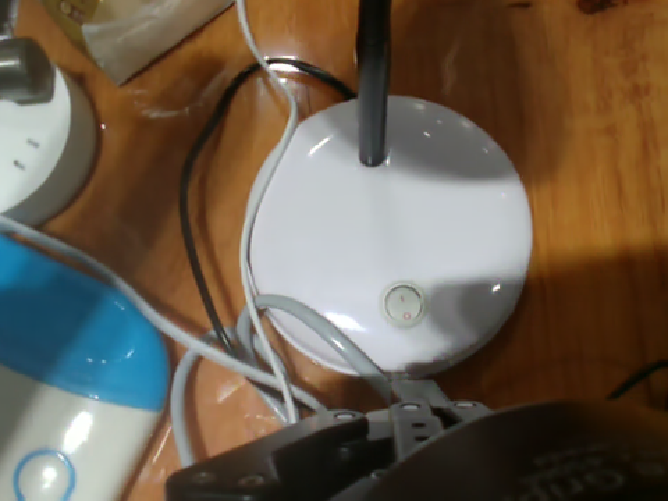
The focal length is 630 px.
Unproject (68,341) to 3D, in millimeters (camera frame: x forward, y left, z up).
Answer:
(290, 124, -43)

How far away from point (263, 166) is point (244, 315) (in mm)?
75

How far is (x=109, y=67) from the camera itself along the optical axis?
33.4 centimetres

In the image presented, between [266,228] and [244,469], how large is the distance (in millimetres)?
200

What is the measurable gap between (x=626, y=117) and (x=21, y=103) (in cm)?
31.4

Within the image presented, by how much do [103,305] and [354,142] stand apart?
0.145 m

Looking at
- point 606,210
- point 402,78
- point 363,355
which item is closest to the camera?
point 363,355

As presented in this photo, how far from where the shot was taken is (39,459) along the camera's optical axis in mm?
273

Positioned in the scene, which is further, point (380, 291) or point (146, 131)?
point (146, 131)

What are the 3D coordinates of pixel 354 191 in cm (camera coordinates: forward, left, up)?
(30.6, -1.0, 2.9)

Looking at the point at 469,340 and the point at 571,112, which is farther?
the point at 571,112

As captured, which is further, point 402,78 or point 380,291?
point 402,78

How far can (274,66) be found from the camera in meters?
0.354

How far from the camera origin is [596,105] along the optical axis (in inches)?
13.54

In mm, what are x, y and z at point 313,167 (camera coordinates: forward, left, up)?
(309, 10, 41)

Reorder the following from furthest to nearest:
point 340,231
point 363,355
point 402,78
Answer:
point 402,78
point 340,231
point 363,355

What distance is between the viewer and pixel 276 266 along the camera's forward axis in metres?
0.299

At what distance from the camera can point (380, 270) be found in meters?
0.296

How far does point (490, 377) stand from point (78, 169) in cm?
23.6

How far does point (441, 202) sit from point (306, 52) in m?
0.123

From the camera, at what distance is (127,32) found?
323mm

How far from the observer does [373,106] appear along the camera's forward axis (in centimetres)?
25.2

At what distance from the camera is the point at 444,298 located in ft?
0.964
